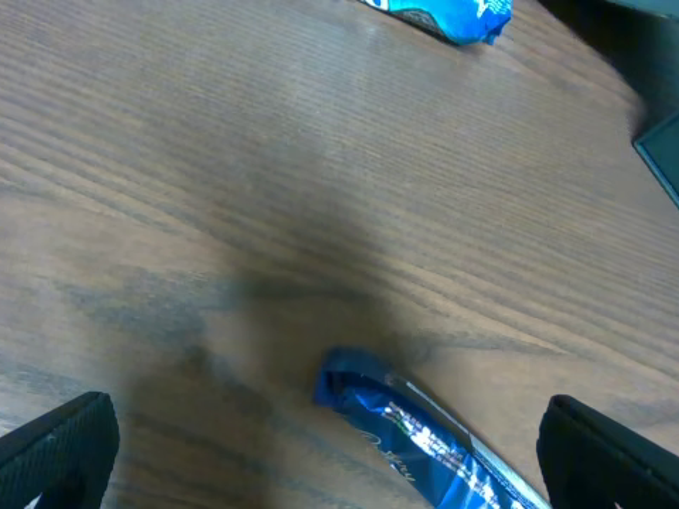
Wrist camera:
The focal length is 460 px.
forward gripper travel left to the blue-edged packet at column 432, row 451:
0.058 meters
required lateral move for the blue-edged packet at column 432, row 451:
right
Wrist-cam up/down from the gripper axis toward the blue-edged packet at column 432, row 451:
down
